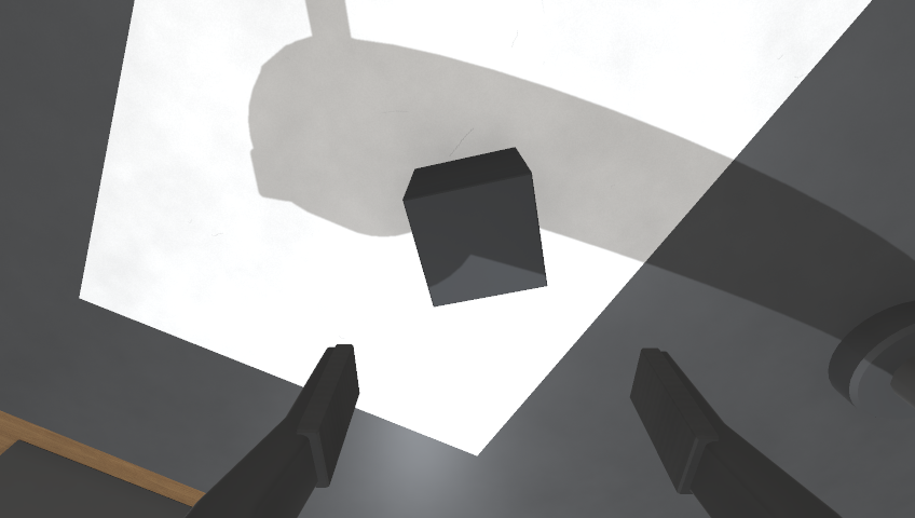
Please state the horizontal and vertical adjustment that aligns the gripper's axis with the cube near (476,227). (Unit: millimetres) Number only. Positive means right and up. -5, 22
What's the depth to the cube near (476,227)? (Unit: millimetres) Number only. 185
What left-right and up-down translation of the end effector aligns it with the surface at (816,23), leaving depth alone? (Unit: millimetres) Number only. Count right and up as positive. 161, 107
